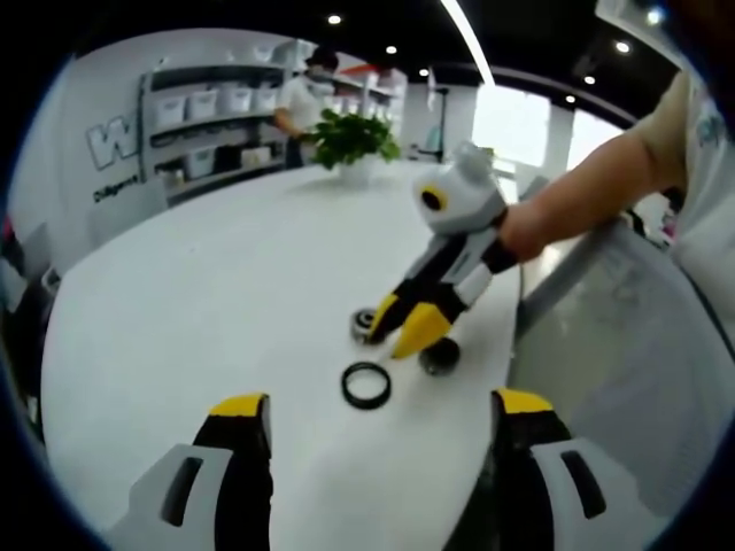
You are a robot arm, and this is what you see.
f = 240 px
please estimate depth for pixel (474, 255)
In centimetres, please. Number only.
19
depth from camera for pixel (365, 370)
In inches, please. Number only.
9
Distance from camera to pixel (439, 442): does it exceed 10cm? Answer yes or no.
Yes
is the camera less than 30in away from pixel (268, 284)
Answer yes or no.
Yes
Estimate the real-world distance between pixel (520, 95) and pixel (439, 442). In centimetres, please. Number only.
575
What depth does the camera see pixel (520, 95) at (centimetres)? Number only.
321
